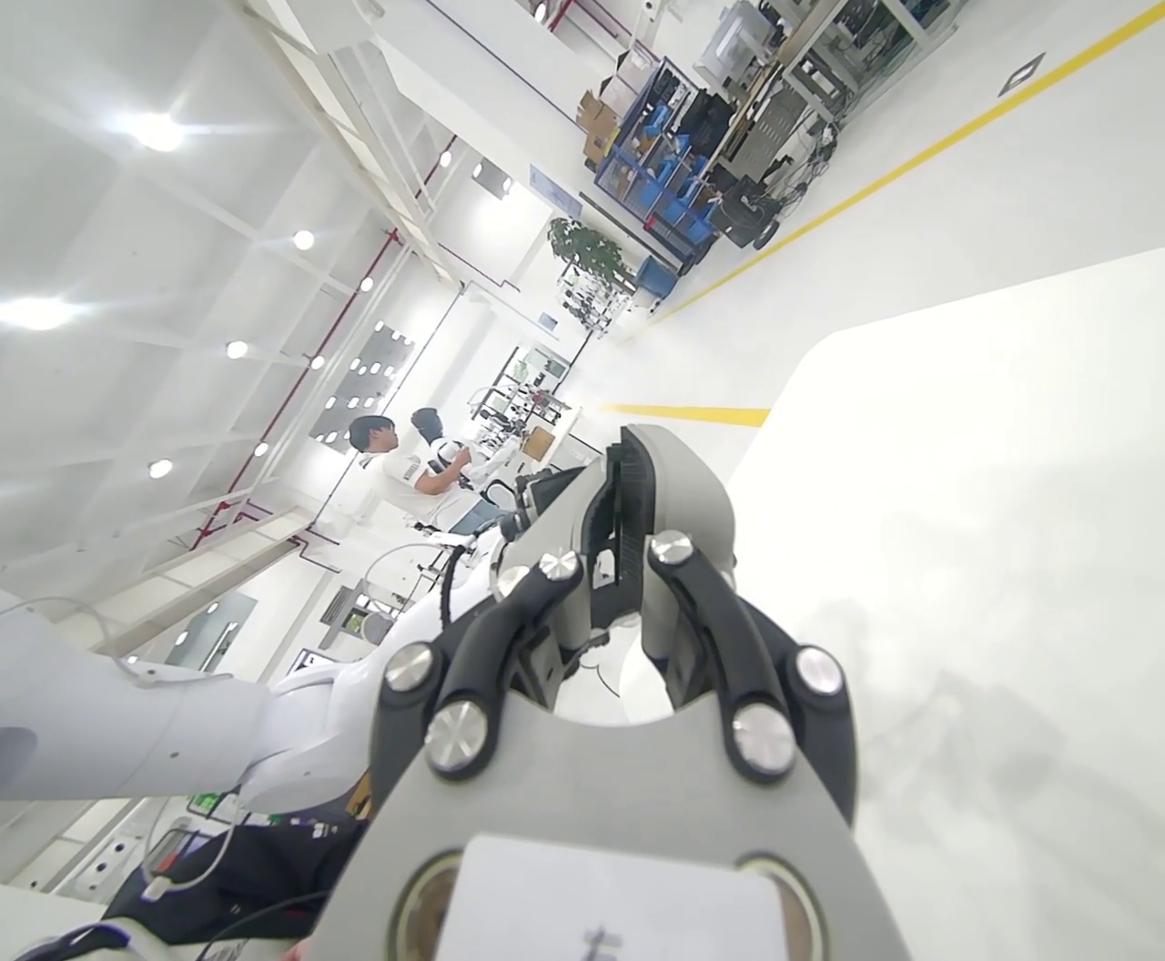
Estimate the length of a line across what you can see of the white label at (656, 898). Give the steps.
Physical size ~ 3.6 cm
Edge pixels: (452, 898), (778, 898)
Size in the image = 778 - 452 = 326 px
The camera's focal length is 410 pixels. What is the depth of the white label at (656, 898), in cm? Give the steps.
Depth = focal length * physical size / size in the image = 410 * 3.6 / 326 = 4.5 cm
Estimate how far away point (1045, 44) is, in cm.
164.3
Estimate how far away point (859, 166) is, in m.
2.590
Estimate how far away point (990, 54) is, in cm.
195.5
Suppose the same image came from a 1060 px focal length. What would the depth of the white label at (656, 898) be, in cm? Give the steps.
Depth = focal length * physical size / size in the image = 1060 * 3.6 / 326 = 11.7 cm
